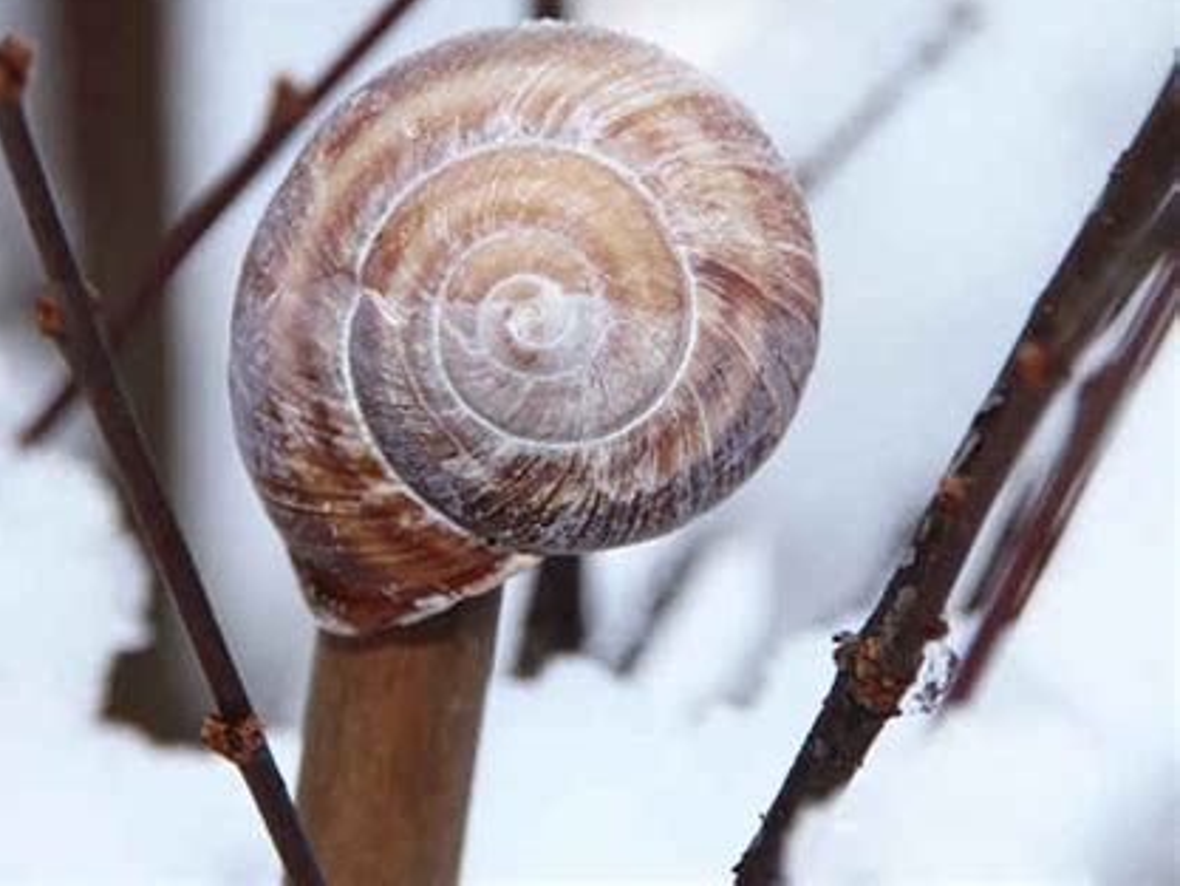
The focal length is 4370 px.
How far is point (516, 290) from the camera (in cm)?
25.7
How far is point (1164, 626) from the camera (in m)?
0.293
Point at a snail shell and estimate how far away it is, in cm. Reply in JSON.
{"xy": [513, 318], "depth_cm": 25.7}
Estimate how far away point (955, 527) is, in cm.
23.4
